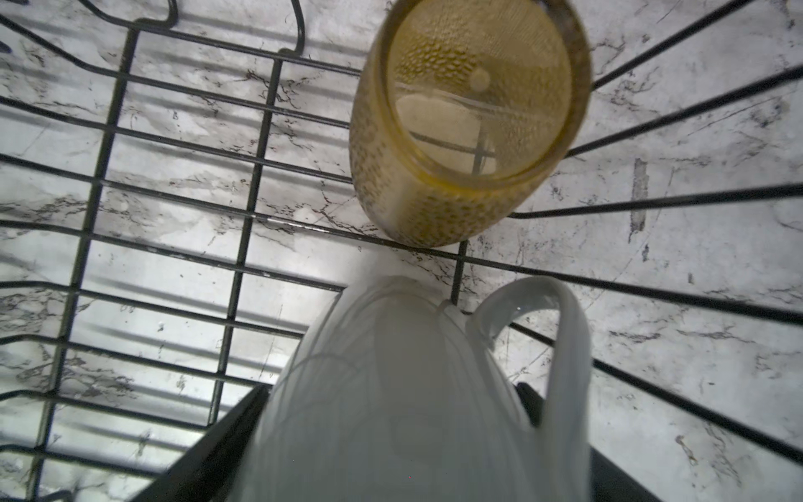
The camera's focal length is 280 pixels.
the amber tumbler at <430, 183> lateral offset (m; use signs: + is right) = 0.010
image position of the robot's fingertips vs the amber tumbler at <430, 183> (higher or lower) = lower
